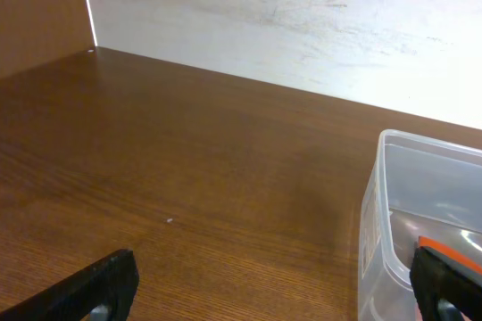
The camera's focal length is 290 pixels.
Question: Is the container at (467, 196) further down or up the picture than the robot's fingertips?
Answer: up

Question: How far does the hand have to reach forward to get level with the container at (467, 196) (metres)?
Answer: 0.205

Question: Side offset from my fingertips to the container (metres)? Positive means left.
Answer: -0.216

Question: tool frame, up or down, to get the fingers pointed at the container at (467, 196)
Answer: down

